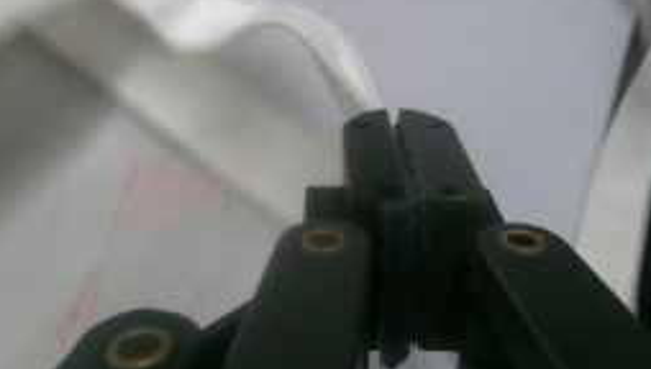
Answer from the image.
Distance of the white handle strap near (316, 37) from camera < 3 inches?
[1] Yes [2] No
2

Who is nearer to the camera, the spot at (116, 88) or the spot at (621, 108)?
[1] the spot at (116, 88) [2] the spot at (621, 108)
1

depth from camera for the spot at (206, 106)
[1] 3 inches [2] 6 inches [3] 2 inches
2

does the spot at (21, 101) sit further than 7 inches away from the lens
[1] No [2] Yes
1

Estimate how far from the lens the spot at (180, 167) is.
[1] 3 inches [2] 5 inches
2

